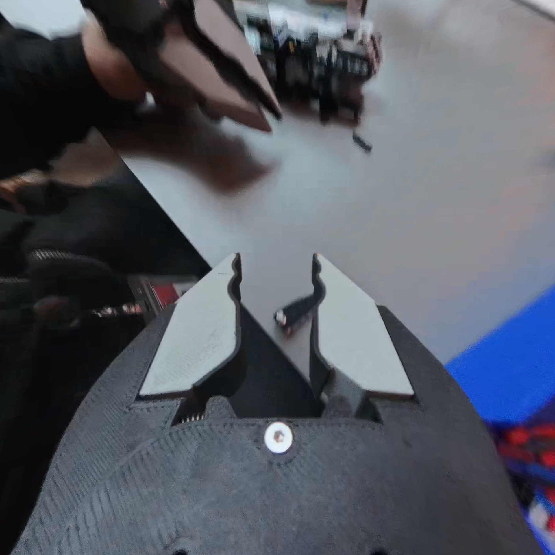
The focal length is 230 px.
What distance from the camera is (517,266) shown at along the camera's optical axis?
0.21 metres

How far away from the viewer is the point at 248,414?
0.877 ft

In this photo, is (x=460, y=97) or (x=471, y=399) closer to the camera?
(x=471, y=399)

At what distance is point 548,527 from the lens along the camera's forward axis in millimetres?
148

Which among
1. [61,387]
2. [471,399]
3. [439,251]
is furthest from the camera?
[439,251]

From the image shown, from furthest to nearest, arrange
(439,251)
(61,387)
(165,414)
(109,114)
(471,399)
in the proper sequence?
(109,114) > (439,251) > (61,387) > (471,399) > (165,414)

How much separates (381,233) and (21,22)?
1.897 ft

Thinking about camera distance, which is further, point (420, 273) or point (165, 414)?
point (420, 273)

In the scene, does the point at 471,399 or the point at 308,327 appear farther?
the point at 308,327

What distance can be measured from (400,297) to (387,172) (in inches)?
5.14

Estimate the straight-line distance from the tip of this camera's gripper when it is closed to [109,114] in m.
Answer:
0.26

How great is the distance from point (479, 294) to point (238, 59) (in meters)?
0.29

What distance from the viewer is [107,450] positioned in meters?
0.05

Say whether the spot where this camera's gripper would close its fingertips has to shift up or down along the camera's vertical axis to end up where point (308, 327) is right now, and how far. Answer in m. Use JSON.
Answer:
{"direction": "down", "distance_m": 0.057}

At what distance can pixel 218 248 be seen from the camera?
0.733 ft

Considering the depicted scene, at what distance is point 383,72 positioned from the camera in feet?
0.92

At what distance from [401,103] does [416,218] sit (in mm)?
148

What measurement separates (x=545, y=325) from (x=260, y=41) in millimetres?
342

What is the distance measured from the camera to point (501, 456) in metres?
0.17

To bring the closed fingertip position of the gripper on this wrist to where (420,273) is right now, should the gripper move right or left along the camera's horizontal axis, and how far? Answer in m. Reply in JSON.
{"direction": "right", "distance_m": 0.128}

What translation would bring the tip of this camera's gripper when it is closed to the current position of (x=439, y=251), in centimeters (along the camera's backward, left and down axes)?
(-6.0, -14.8, -1.0)

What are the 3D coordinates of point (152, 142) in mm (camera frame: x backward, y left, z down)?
(-264, 141, -153)

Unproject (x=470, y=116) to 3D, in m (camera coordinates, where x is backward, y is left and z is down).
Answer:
(-0.255, -0.211, -0.177)

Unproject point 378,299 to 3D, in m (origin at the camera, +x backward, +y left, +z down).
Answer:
(-0.203, -0.088, 0.019)

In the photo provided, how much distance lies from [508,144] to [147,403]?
0.37 meters

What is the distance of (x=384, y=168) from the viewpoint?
0.792ft

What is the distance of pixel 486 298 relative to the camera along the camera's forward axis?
199mm
